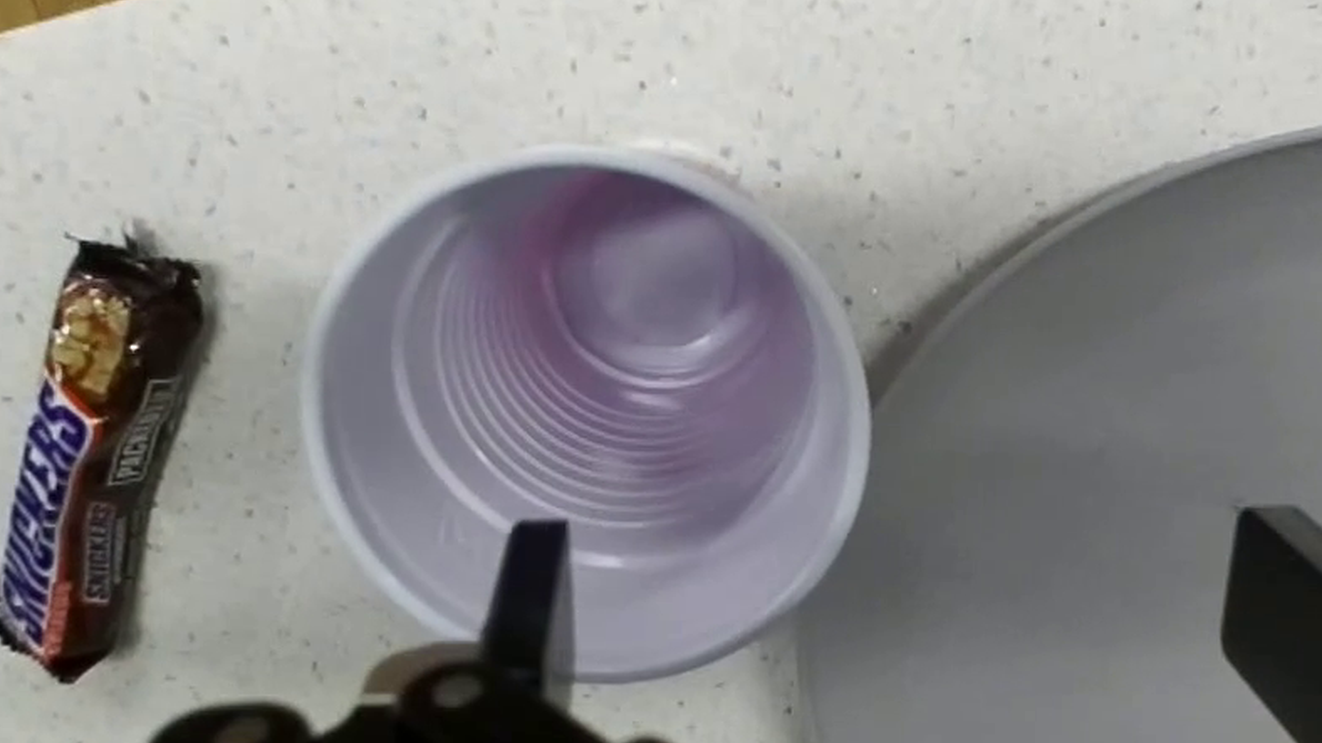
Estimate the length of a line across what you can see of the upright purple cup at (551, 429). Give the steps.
Actual size ≈ 9.2 cm
Edge pixels: (326, 503), (850, 333)
Size in the image = √((850 - 326)² + (503 - 333)²) = 551 px
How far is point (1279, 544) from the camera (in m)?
0.147
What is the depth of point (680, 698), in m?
0.349
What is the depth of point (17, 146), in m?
0.315
